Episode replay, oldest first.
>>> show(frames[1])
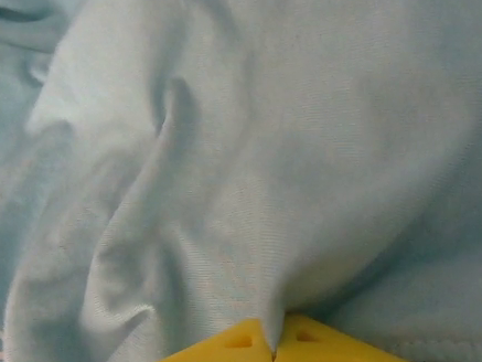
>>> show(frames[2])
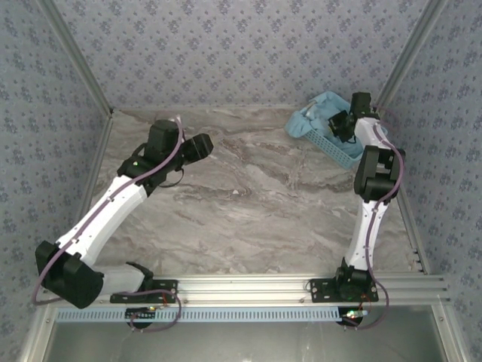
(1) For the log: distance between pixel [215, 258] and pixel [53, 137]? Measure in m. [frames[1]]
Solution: 0.073 m
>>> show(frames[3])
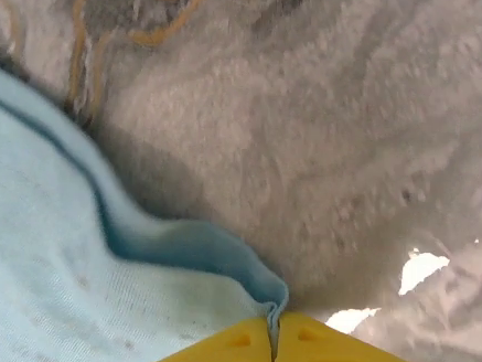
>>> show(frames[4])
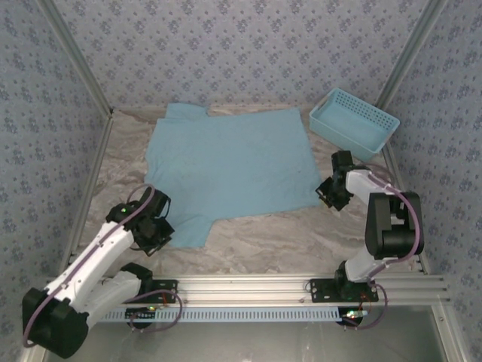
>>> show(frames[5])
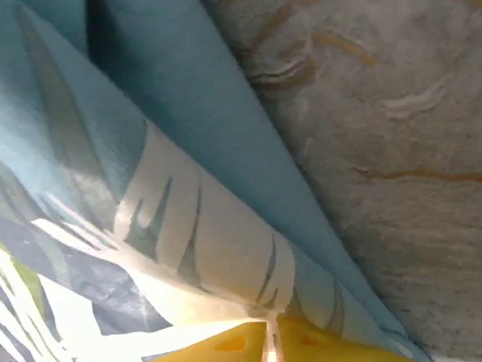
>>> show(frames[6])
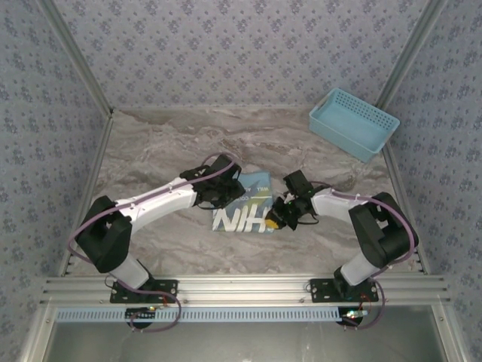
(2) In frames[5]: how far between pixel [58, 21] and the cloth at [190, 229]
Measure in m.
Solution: 0.032 m
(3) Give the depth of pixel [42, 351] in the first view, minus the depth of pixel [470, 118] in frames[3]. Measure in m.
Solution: 0.045 m
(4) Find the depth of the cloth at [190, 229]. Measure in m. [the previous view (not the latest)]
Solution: 0.062 m
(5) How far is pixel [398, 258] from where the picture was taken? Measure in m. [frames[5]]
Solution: 0.071 m
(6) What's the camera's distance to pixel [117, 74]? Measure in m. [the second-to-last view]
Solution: 0.065 m
